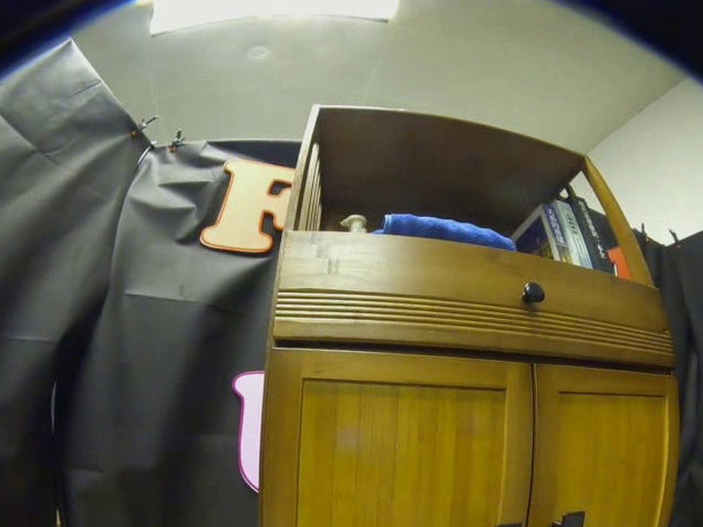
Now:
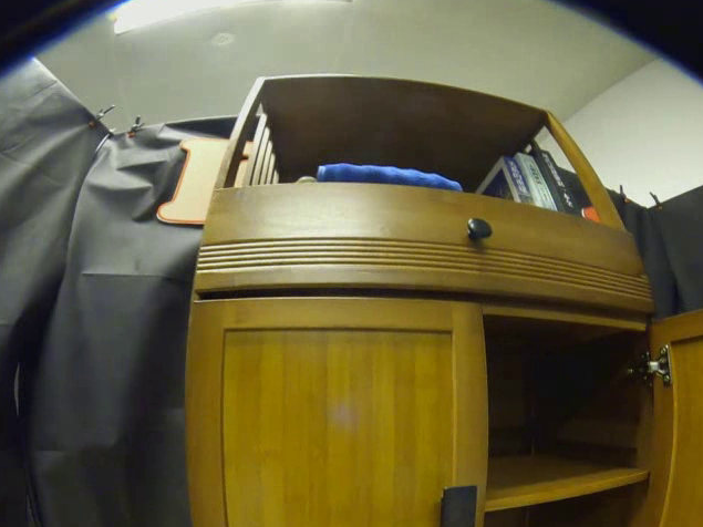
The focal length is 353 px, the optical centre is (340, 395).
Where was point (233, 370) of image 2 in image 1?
[310, 417]
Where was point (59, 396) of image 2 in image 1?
[98, 417]
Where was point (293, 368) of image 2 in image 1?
[368, 418]
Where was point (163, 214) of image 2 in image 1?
[206, 238]
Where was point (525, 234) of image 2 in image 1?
[569, 295]
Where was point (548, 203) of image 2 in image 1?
[583, 254]
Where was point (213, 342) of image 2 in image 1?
[291, 389]
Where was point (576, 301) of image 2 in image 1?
[608, 359]
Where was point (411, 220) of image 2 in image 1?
[472, 281]
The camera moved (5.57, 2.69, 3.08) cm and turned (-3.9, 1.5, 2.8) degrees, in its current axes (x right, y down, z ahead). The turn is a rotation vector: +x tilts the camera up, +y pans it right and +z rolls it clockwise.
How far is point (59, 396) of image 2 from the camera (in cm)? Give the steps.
Match in image 1: (98, 417)
Lens distortion: too large to triangulate
Depth ≈ 47.7 cm
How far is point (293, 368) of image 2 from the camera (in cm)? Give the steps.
Match in image 1: (368, 418)
Lens distortion: small
With the camera's turn undone = (368, 418) rotated by (3.9, -1.5, -2.8) degrees = (359, 393)
Shift in x = 359 - 293 = 66 px
Pixels from centre = 359 - 340 = 19 px
Depth = (focal length * move right - pixels from centre * move ahead) / shift = (353 * 5.57 - 19 * 3.08) / 66 = (1966.21 - 58.52) / 66 = 1907.69 / 66 = 28.9 cm
